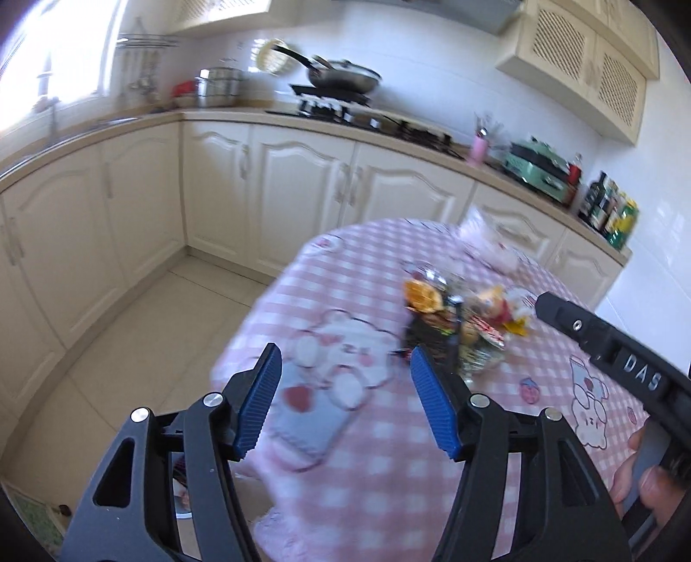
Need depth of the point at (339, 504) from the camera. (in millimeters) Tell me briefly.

The point at (339, 504) has a depth from the camera of 106 mm.

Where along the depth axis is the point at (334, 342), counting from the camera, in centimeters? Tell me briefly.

The point at (334, 342) sits 20 cm from the camera.

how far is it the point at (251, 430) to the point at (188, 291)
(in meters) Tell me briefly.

The straight-line distance between the point at (251, 430) and the point at (188, 291) is 1.26 m.

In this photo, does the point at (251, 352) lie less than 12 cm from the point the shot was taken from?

No

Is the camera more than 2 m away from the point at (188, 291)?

No

